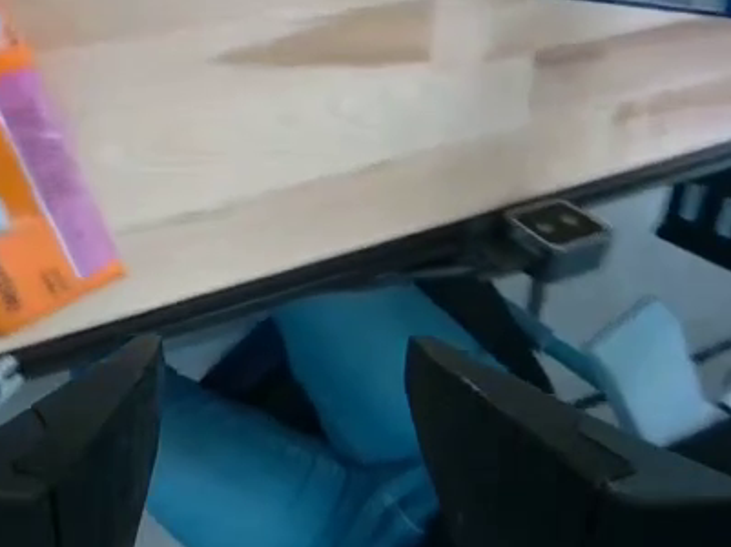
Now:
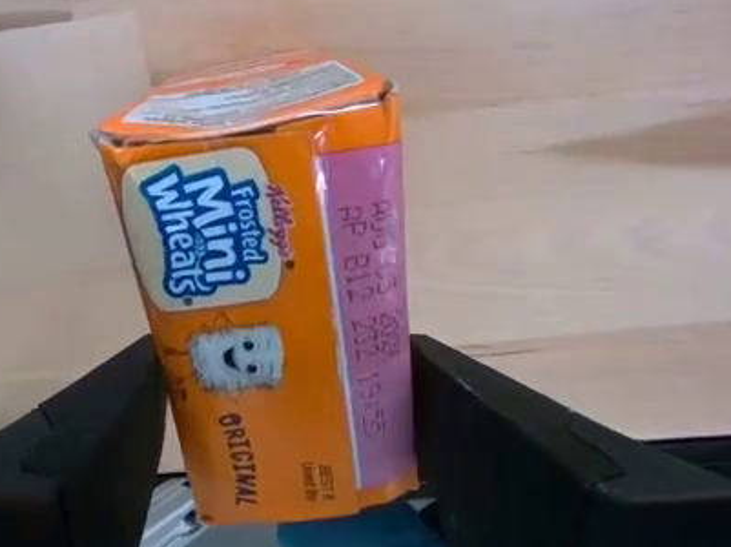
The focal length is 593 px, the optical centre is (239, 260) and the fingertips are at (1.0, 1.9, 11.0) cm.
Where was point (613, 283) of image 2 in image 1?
[274, 153]
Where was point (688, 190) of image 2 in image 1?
[309, 83]
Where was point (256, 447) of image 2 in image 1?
[7, 272]
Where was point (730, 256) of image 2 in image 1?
[341, 125]
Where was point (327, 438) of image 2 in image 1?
[48, 251]
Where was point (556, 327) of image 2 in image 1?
[243, 189]
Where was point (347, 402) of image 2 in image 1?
[53, 225]
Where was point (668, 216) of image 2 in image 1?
[300, 101]
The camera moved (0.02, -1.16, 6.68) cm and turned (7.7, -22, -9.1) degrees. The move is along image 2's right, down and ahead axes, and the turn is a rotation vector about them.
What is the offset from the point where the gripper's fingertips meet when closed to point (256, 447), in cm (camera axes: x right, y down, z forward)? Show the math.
Match in image 1: (7, 272)
Lens distortion: small
Corrected for the turn = (7, 272) rotated by (-7.7, 22, 9.1) degrees = (239, 332)
Disparity in y = 332 - 447 = -115 px
Pixels from centre = 332 - 260 = 72 px
Depth = (focal length × move down - pixels from centre × move ahead) / disparity = (593 × (-1.16) - 72 × 6.68) / (-115) = (-687.88 - 480.96) / (-115) = -1168.84 / (-115) = 10.2 cm
Right of the camera = (x - centre x) × depth / focal length = (256 - 239) × 10.2 / 593 = 0.3 cm
Down from the camera = (y - centre y) × depth / focal length = (447 - 260) × 10.2 / 593 = 3.2 cm
From the fingertips = (right, down, depth) - fingertips = (0.3, 3.2, 10.2) - (1.0, 1.9, 11.0) = (-0.7, 1.3, -0.8) cm
Is that point where the fingertips would close? yes
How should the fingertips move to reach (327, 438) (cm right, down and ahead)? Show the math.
Match in image 1: (48, 251)
Lens distortion: small
Corrected for the turn = (48, 251) rotated by (-7.7, 22, 9.1) degrees = (278, 319)
Disparity in y = 319 - 438 = -119 px
Pixels from centre = 319 - 260 = 59 px
Depth = (focal length × move down - pixels from centre × move ahead) / disparity = (593 × (-1.16) - 59 × 6.68) / (-119) = (-687.88 - 394.12) / (-119) = -1082 / (-119) = 9.1 cm
Right of the camera = (x - centre x) × depth / focal length = (327 - 239) × 9.1 / 593 = 1.4 cm
Down from the camera = (y - centre y) × depth / focal length = (438 - 260) × 9.1 / 593 = 2.7 cm
From the fingertips = (right, down, depth) - fingertips = (1.4, 2.7, 9.1) - (1.0, 1.9, 11.0) = (0.4, 0.8, -1.9) cm
Is that point where the fingertips would close? yes
